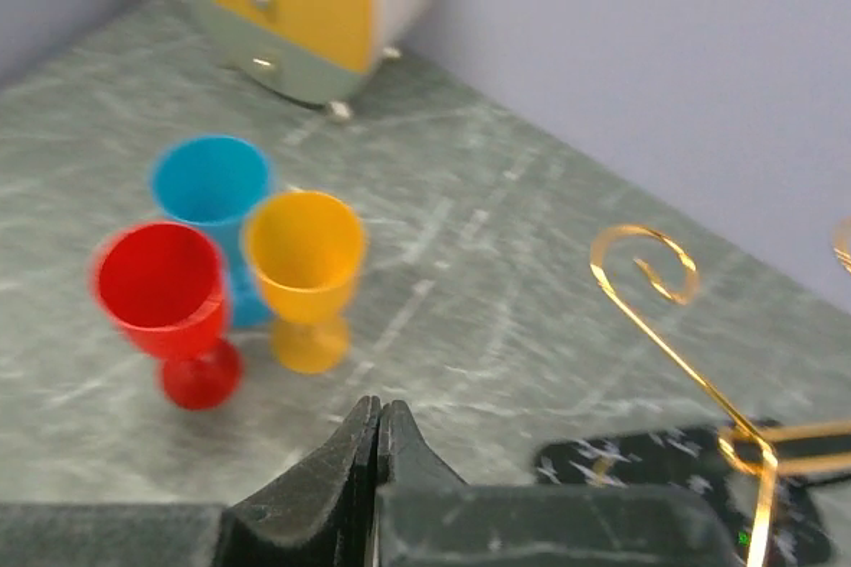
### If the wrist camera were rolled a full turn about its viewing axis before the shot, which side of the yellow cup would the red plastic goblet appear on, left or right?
left

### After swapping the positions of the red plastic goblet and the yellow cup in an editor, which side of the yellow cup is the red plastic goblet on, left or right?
right

